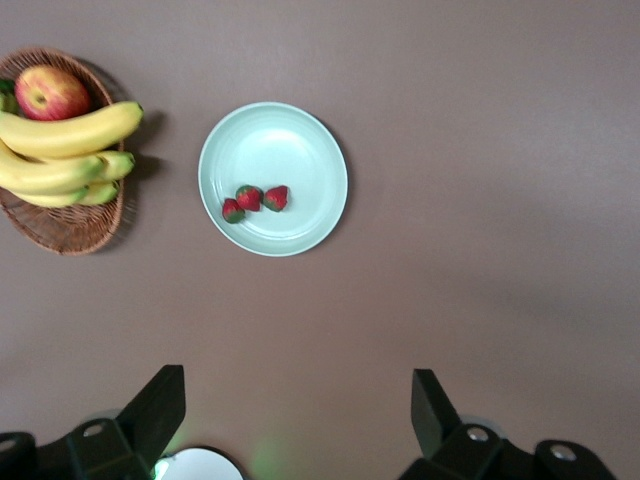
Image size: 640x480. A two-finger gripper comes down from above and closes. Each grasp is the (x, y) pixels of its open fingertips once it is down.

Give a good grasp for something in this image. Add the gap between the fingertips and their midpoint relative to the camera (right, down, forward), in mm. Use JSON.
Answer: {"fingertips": [[274, 224], [285, 167]], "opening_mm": 81, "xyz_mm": [-59, -64, 523]}

